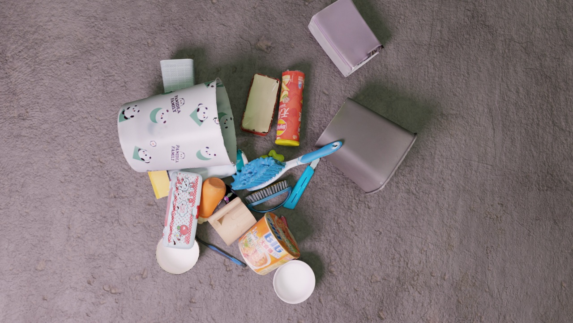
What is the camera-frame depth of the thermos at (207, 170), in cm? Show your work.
Opposite edges: (169, 177), (245, 154)
True size across the view ~ 22.3 cm
Apparent size = sqrt((245 - 169)**2 + (177 - 154)**2) = 79 px
Focal length ~ 410 px
Distance from the camera = focal length * true size / apparent size = 410 * 22.3 / 79 = 115.7 cm
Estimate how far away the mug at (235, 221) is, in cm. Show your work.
Opposite edges: (217, 233), (248, 208)
True size across the view ~ 10.8 cm
Apparent size = sqrt((248 - 217)**2 + (233 - 208)**2) = 40 px
Distance from the camera = focal length * true size / apparent size = 410 * 10.8 / 40 = 110.7 cm
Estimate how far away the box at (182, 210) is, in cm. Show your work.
Opposite edges: (188, 172), (177, 248)
True size across the view ~ 20.1 cm
Apparent size = sqrt((188 - 177)**2 + (248 - 172)**2) = 77 px
Distance from the camera = focal length * true size / apparent size = 410 * 20.1 / 77 = 107.0 cm
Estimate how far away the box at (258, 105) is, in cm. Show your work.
Opposite edges: (268, 76), (253, 133)
True size across the view ~ 17.2 cm
Apparent size = sqrt((268 - 253)**2 + (133 - 76)**2) = 59 px
Distance from the camera = focal length * true size / apparent size = 410 * 17.2 / 59 = 119.5 cm
